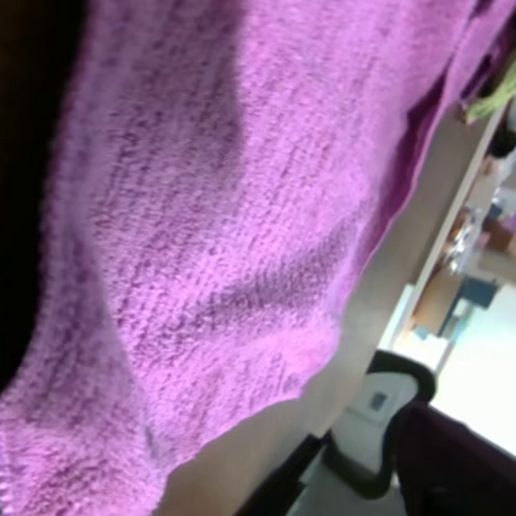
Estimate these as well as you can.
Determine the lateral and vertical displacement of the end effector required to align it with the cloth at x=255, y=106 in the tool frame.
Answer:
right by 0.7 inches; up by 2.1 inches
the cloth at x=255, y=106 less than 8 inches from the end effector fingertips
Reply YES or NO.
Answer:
YES
